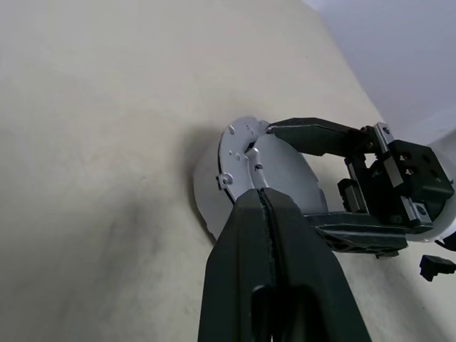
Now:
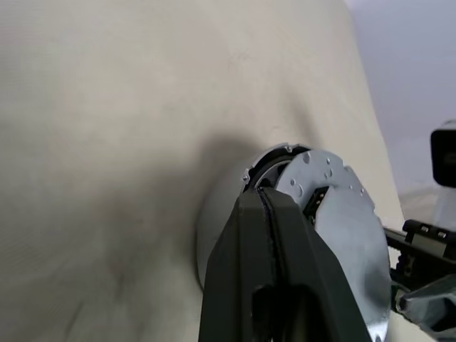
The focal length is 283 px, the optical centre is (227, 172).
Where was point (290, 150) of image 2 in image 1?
moved
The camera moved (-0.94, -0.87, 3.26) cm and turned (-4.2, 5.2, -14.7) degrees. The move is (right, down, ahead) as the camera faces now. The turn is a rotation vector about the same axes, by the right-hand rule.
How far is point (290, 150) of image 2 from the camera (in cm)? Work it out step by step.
Same point in image 1: it moved, so can't triangulate
Depth by eye ~ 14.1 cm
